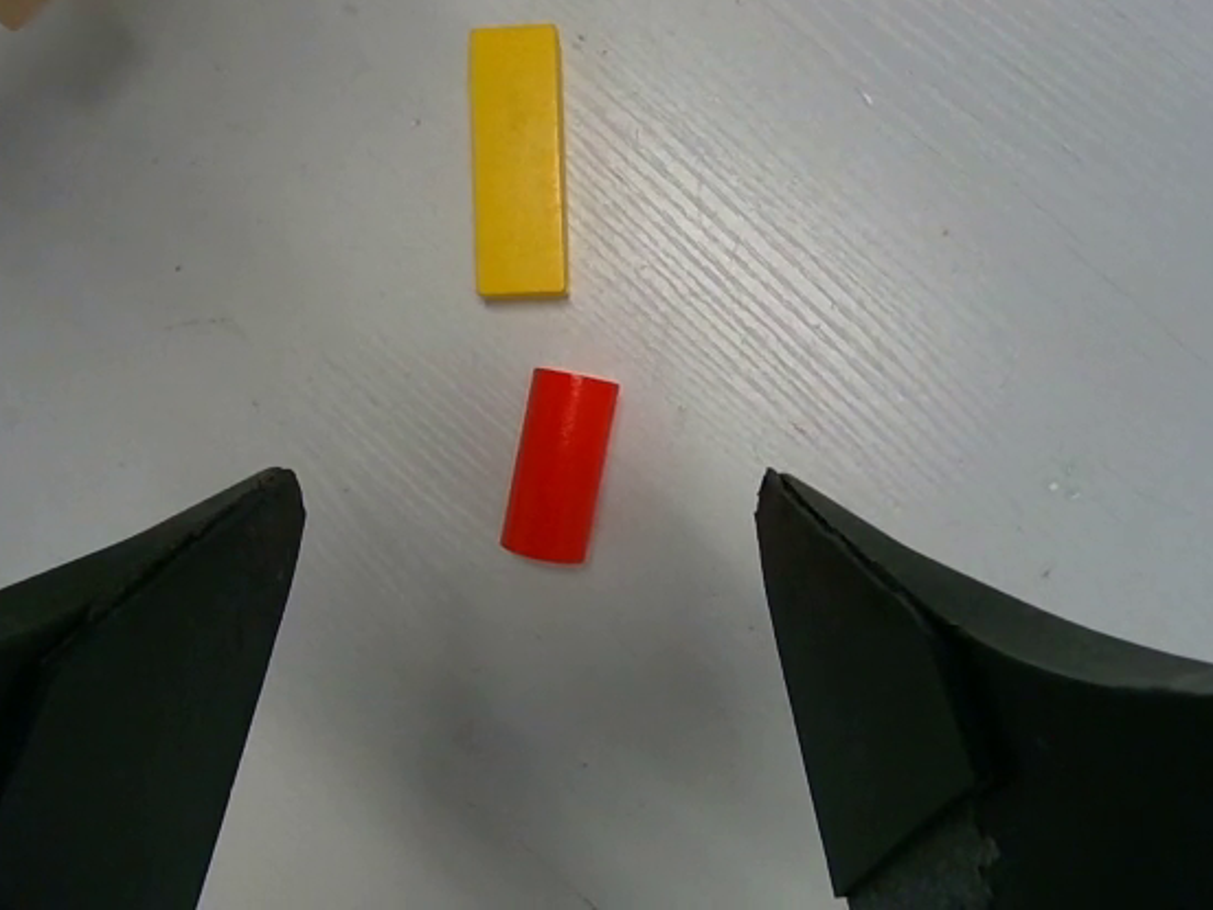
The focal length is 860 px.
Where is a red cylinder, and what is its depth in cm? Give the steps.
Position in the image: (560, 463)
Opposite edges: (541, 561), (577, 376)
Span in the image = sqrt((577 - 541)^2 + (561 - 376)^2) = 188 px
True span ≈ 5.1 cm
Distance from the camera = focal length * true span / span in the image = 860 * 5.1 / 188 = 23.3 cm
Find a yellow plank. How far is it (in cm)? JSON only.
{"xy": [518, 158], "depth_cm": 23.8}
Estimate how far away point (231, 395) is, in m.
0.259
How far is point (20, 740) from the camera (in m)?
0.073
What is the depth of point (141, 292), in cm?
26.3
